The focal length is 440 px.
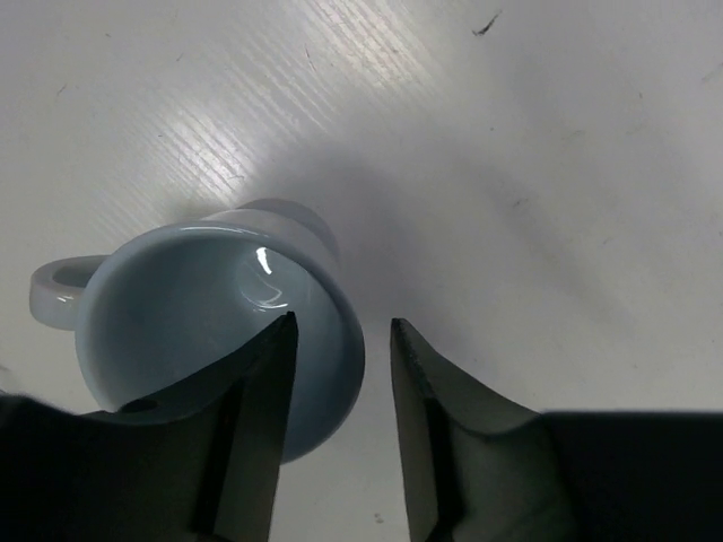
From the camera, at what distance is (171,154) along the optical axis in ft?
0.673

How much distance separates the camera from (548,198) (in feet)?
0.703

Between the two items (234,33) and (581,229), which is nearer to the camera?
(234,33)

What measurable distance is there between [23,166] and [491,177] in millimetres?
222

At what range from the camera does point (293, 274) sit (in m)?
0.209

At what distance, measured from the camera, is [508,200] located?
0.704 feet

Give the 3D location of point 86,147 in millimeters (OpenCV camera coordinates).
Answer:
(-127, -59, 203)

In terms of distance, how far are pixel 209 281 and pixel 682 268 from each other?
0.236 meters

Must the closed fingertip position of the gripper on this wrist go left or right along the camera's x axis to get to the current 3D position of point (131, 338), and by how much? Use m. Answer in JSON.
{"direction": "left", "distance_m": 0.071}

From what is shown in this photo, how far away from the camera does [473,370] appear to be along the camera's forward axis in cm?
24.7

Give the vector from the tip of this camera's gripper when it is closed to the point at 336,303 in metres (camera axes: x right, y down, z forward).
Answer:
(-0.001, -0.009, -0.021)

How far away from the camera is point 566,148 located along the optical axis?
0.207 metres

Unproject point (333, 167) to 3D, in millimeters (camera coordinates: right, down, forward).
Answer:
(-12, -50, 208)

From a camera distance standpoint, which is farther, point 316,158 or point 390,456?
point 390,456

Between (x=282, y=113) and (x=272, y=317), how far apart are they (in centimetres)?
9.5

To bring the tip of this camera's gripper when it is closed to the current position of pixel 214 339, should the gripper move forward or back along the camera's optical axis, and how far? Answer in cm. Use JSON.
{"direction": "forward", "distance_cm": 3.9}

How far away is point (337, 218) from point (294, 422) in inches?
4.03

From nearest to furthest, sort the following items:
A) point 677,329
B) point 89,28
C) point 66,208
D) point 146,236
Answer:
point 146,236 < point 89,28 < point 66,208 < point 677,329

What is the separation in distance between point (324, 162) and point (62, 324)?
0.124 metres

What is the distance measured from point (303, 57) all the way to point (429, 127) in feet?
0.210

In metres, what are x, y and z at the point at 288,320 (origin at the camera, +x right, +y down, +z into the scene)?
(-0.022, 0.014, 0.137)

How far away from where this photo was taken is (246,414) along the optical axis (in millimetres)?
86

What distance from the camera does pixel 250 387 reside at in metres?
0.089

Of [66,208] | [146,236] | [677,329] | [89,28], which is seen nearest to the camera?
[146,236]

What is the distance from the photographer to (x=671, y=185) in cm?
21.3

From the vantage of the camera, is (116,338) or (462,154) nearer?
(116,338)

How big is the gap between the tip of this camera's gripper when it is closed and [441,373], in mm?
59
